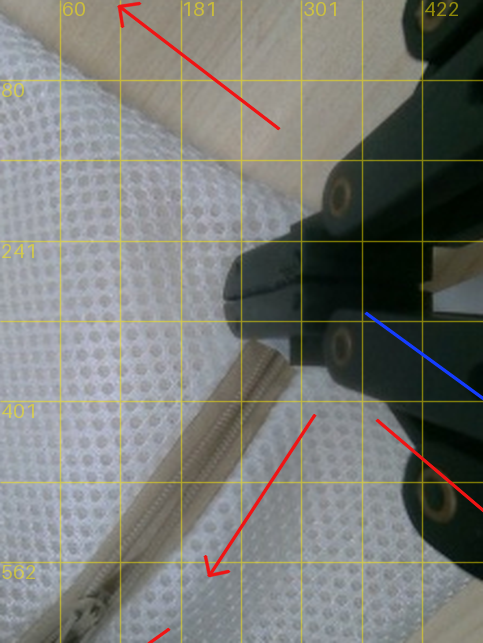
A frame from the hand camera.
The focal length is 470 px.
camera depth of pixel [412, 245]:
7.3 cm
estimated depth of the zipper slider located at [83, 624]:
11.8 cm
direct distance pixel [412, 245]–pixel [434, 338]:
2.7 cm
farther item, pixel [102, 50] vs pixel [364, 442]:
pixel [102, 50]
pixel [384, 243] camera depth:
7.2 cm
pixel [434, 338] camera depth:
5.0 cm
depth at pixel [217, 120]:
11.8 cm
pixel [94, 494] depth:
12.1 cm
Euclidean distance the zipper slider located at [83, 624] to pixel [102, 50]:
14.8 cm
